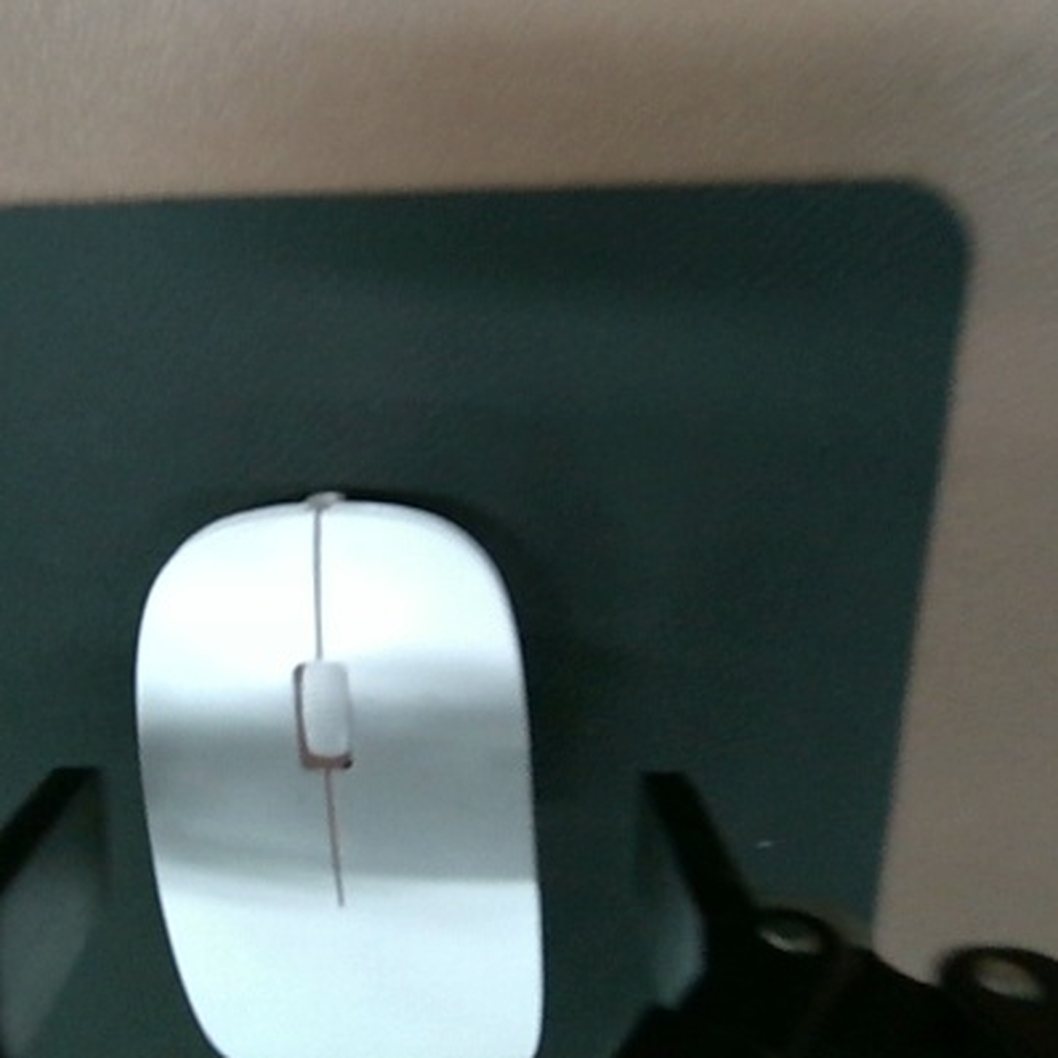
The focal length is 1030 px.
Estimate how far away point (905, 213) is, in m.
0.14
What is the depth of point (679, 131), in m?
0.14
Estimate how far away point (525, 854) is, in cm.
15.2
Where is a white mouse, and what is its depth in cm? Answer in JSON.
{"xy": [333, 732], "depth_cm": 14.6}
